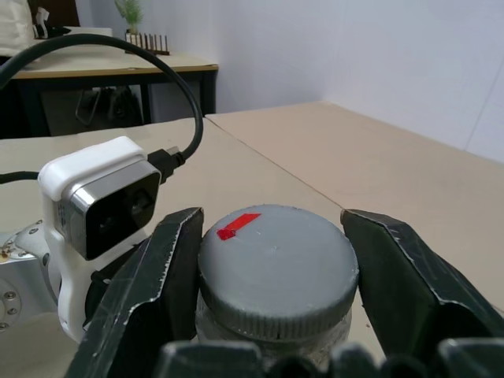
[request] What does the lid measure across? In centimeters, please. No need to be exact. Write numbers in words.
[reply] four centimetres
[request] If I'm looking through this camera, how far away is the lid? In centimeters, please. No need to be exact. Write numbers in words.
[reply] eight centimetres
